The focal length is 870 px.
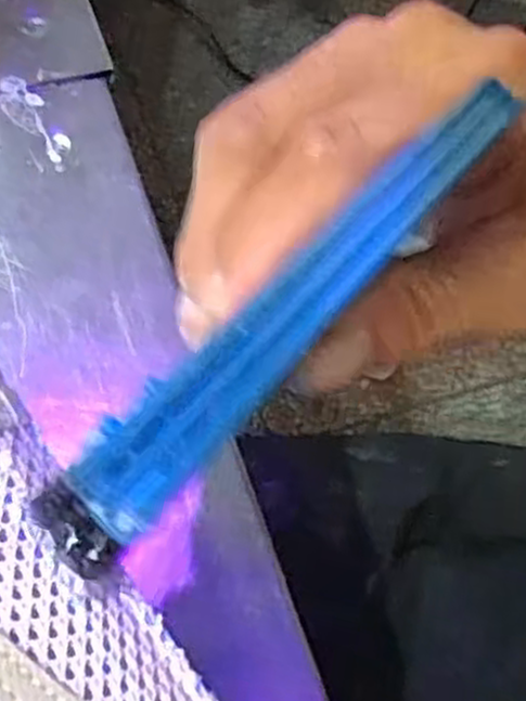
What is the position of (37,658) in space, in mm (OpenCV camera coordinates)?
(-49, 66, 191)

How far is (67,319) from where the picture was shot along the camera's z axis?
13.45 inches

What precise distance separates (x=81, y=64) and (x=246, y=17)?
1070 mm

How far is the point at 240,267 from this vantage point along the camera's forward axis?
18.2 centimetres

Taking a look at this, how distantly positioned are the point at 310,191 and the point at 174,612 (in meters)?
0.18

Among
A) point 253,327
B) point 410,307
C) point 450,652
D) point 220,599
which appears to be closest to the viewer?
point 253,327

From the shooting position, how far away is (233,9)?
4.514 ft

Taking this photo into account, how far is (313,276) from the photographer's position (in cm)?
16.5

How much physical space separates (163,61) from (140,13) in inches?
3.51

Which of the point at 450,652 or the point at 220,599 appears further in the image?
the point at 450,652

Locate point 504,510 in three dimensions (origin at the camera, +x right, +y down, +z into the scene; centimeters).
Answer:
(11.1, 7.3, 42.7)

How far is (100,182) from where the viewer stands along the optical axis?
37.2cm

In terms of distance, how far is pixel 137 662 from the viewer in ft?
0.66

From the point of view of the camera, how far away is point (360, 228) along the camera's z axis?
16.1cm

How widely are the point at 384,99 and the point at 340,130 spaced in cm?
1.3

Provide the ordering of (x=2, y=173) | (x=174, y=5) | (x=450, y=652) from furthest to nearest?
(x=174, y=5), (x=450, y=652), (x=2, y=173)

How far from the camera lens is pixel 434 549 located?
44.4cm

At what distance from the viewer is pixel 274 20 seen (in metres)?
1.40

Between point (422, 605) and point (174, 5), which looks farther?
point (174, 5)

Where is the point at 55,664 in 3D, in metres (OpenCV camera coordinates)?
(-0.045, 0.068, 0.192)

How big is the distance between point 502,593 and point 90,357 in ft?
0.69

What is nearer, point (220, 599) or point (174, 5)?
point (220, 599)

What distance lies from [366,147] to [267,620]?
0.628 ft
